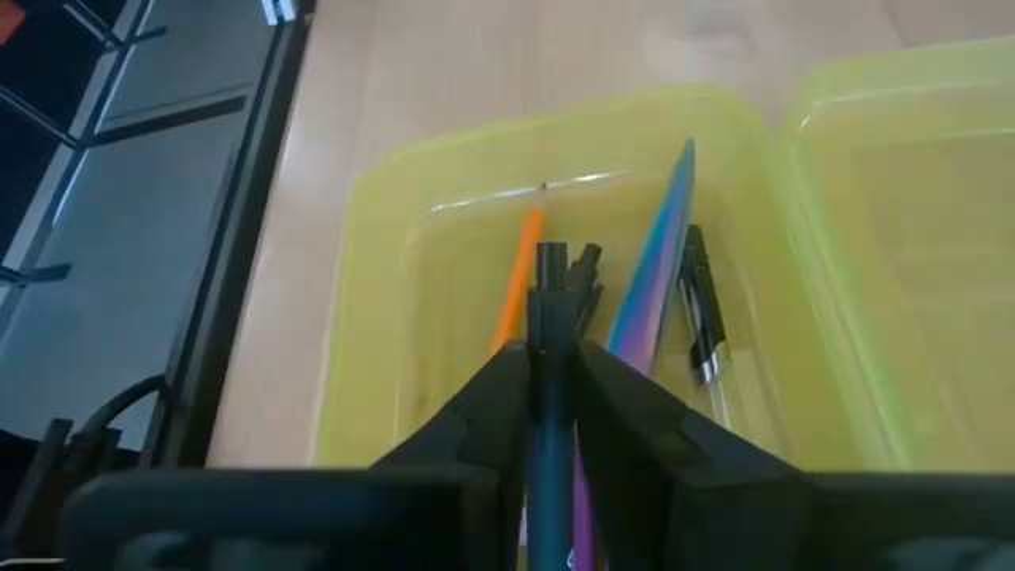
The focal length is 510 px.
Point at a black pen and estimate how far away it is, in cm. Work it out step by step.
Pixel: (700, 324)
Opposite edges: (690, 226), (712, 381)
Span in pixels = sqrt((712 - 690)^2 + (381 - 226)^2) = 157 px
Actual span ≈ 5.3 cm
Depth = focal length * actual span / span in pixels = 510 * 5.3 / 157 = 17.2 cm
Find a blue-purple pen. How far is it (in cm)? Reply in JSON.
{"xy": [658, 260], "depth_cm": 16.5}
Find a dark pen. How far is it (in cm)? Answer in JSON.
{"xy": [552, 302], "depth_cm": 9.5}
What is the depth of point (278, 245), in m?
0.241
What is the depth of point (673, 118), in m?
0.196
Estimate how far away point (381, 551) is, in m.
0.035
